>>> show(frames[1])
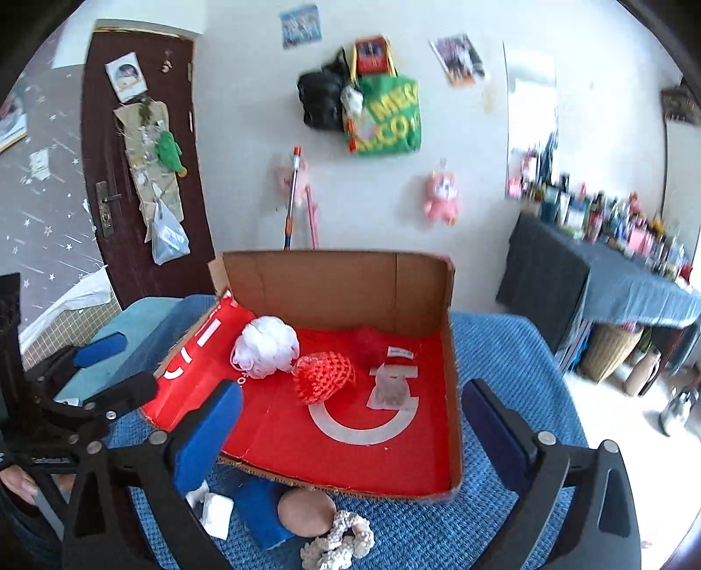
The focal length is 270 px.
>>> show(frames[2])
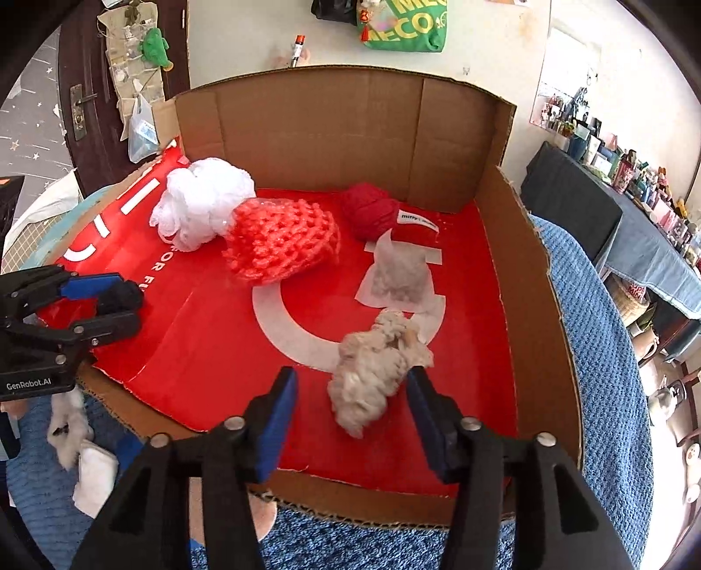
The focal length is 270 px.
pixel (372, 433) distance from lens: 0.122 m
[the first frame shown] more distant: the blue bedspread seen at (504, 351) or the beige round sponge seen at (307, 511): The blue bedspread
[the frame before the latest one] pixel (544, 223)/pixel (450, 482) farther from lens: Pixel (544, 223)
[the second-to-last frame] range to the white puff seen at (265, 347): 0.329 m
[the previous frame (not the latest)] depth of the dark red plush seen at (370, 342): 0.366 m
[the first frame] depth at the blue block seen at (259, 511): 0.190 m
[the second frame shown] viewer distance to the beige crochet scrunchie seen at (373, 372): 0.119 m
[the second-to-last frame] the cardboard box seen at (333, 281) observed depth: 0.389 m
